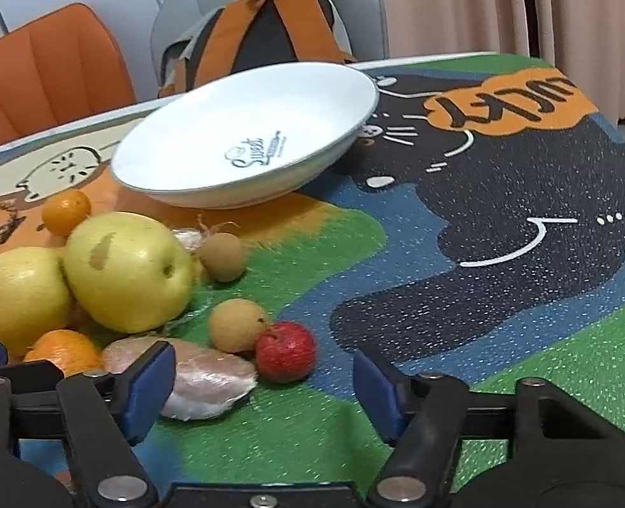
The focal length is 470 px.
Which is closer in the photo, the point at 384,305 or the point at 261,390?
the point at 261,390

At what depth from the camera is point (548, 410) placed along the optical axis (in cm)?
8.4

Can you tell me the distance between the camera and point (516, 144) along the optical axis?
1.022 ft

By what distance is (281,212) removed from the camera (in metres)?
0.307

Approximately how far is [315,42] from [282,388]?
0.643 metres

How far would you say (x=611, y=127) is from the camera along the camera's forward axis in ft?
0.996

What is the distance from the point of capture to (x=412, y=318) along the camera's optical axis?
8.56 inches

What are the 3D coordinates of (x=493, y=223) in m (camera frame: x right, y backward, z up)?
(0.103, -0.255, 0.016)

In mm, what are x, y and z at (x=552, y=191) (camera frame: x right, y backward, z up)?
(149, -265, 37)

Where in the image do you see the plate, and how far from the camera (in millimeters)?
(250, 152), 368 millimeters

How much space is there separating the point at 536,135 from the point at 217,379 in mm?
277

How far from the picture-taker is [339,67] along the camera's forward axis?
379mm

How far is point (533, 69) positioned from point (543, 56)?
127.1 cm

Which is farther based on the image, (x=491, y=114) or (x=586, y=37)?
(x=586, y=37)

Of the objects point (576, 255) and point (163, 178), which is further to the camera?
point (163, 178)

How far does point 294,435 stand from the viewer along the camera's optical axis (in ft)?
0.600

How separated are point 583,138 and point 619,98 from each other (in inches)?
63.95

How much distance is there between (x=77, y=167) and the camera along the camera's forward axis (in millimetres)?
455
